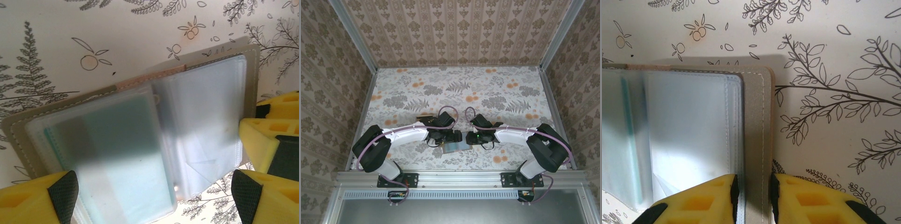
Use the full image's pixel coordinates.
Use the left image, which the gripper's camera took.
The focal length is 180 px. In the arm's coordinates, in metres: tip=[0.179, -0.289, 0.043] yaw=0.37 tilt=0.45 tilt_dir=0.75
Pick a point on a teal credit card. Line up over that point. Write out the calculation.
Teal credit card: at (126, 159)
Going straight down, the gripper lands at: (141, 160)
Gap right in the picture ≈ -0.009 m
Gap up in the picture ≈ 0.004 m
Picture right, in the arm's axes = (cos(yaw), sin(yaw)) = (cos(0.37), sin(0.37)) = (0.932, 0.362)
Picture up, in the arm's axes = (-sin(yaw), cos(yaw)) = (-0.362, 0.932)
Move = gap right × picture right + gap up × picture up = -0.009 × (0.932, 0.362) + 0.004 × (-0.362, 0.932) = (-0.010, 0.000) m
New position = tip + move = (0.179, -0.289) + (-0.010, 0.000) = (0.169, -0.289) m
Distance to move = √((-0.010)² + 0.000²) = 0.010 m
Lined up already (within 0.02 m)? 0.010 < 0.02, so yes
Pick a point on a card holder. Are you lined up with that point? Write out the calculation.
Card holder: at (229, 56)
Going straight down, the gripper lands at: (141, 160)
Gap right in the picture ≈ 0.068 m
Gap up in the picture ≈ 0.060 m
Picture right, in the arm's axes = (cos(yaw), sin(yaw)) = (cos(0.37), sin(0.37)) = (0.932, 0.362)
Picture up, in the arm's axes = (-sin(yaw), cos(yaw)) = (-0.362, 0.932)
Move = gap right × picture right + gap up × picture up = 0.068 × (0.932, 0.362) + 0.060 × (-0.362, 0.932) = (0.042, 0.081) m
New position = tip + move = (0.179, -0.289) + (0.042, 0.081) = (0.221, -0.208) m
Distance to move = √(0.042² + 0.081²) = 0.091 m
Lined up (within 0.02 m)? 0.091 ≥ 0.02, so no
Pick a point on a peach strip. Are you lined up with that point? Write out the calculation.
Peach strip: at (149, 78)
Going straight down, the gripper lands at: (141, 160)
Gap right in the picture ≈ 0.010 m
Gap up in the picture ≈ 0.049 m
Picture right, in the arm's axes = (cos(yaw), sin(yaw)) = (cos(0.37), sin(0.37)) = (0.932, 0.362)
Picture up, in the arm's axes = (-sin(yaw), cos(yaw)) = (-0.362, 0.932)
Move = gap right × picture right + gap up × picture up = 0.010 × (0.932, 0.362) + 0.049 × (-0.362, 0.932) = (-0.008, 0.049) m
New position = tip + move = (0.179, -0.289) + (-0.008, 0.049) = (0.171, -0.240) m
Distance to move = √((-0.008)² + 0.049²) = 0.050 m
Lined up (within 0.02 m)? 0.050 ≥ 0.02, so no
